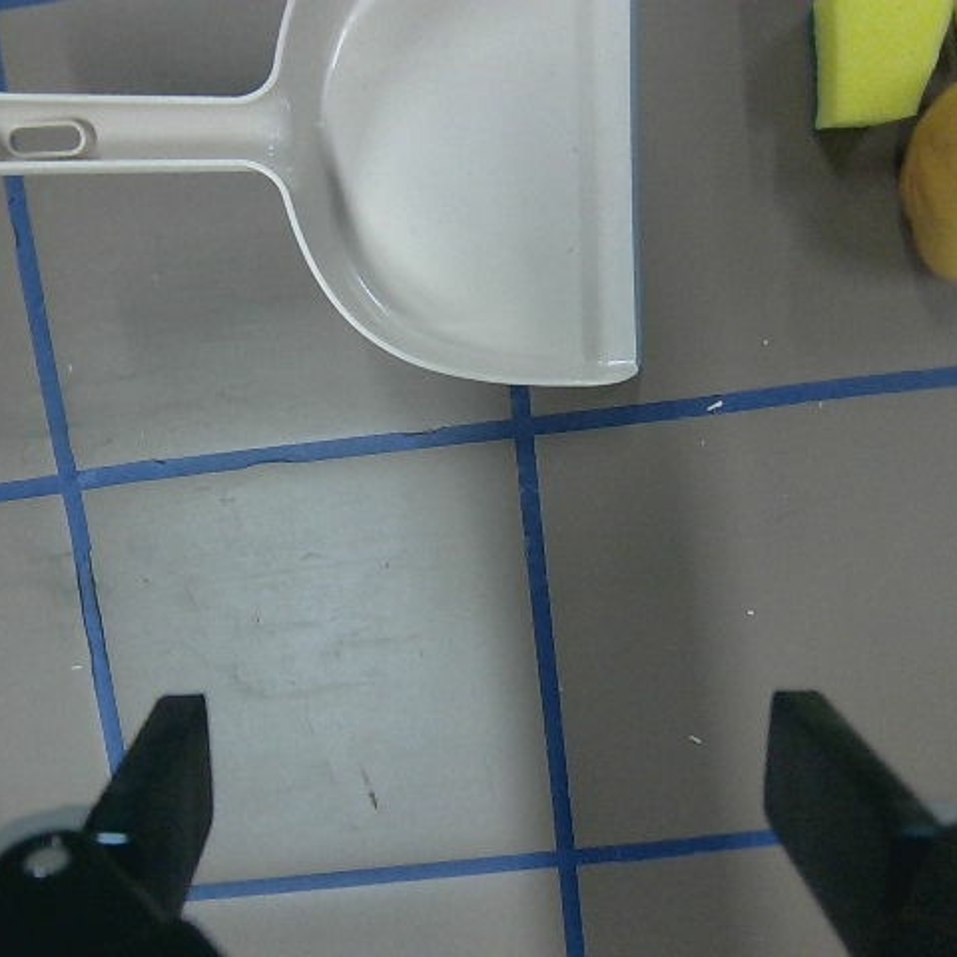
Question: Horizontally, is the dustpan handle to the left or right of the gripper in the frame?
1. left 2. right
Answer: 1. left

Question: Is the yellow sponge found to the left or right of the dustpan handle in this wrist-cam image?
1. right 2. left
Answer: 1. right

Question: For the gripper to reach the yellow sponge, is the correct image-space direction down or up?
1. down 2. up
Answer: 2. up

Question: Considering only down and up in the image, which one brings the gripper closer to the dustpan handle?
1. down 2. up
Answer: 2. up

